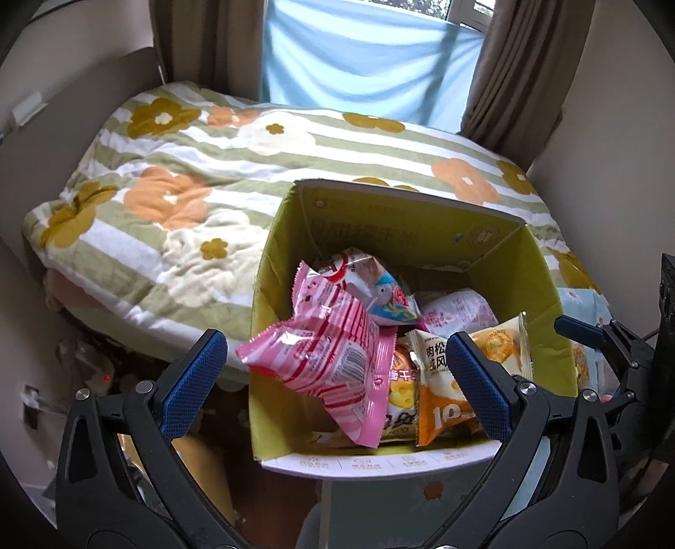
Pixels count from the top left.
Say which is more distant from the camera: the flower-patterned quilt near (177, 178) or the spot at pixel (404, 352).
the flower-patterned quilt near (177, 178)
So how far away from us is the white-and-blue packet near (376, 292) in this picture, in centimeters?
around 27 cm
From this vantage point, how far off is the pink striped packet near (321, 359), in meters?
around 0.17 m
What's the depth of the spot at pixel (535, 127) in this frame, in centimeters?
around 108 cm
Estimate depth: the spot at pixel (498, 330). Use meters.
around 0.22 m
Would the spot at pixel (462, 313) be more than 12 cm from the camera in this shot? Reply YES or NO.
YES
